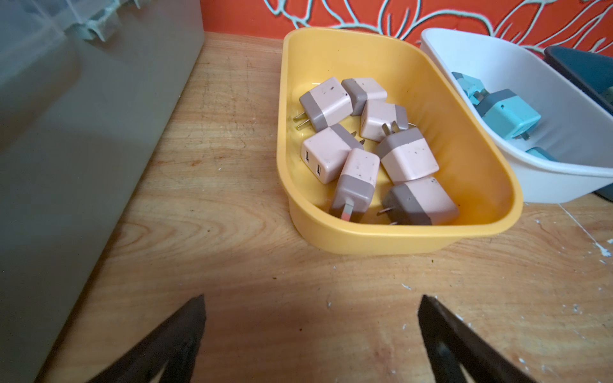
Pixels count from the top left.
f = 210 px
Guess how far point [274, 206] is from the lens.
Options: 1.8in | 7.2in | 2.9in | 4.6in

7.2in

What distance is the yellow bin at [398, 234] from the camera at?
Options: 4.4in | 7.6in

4.4in

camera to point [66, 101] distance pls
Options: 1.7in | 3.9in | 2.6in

3.9in

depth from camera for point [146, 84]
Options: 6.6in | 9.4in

6.6in

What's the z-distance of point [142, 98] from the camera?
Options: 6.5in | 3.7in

6.5in

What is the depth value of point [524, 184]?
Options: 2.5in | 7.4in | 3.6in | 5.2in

7.4in

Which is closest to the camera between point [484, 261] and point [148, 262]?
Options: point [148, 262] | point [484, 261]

point [148, 262]

